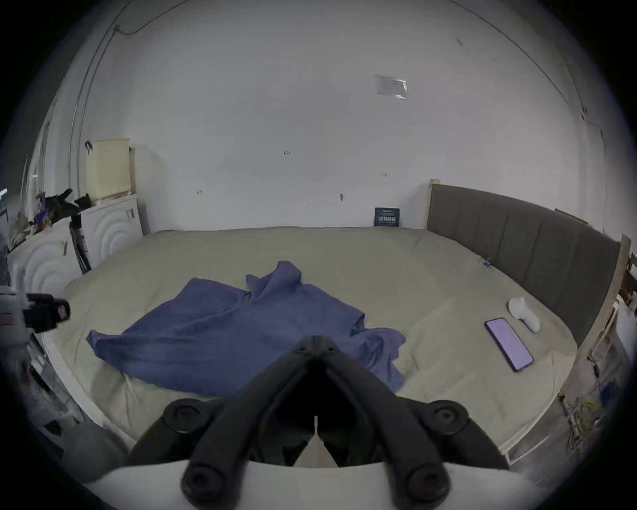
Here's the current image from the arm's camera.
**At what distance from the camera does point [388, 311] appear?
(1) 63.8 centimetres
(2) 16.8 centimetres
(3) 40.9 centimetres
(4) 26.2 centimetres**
(3) 40.9 centimetres

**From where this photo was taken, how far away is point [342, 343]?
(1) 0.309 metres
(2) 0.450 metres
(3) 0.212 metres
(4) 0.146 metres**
(1) 0.309 metres

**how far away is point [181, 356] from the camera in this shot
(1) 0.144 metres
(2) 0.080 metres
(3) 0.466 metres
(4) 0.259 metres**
(4) 0.259 metres

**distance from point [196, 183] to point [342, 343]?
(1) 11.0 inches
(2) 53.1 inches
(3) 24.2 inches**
(2) 53.1 inches

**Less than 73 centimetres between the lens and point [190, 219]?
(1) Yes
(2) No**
(2) No

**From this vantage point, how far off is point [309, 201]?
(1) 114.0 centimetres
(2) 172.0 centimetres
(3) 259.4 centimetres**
(1) 114.0 centimetres

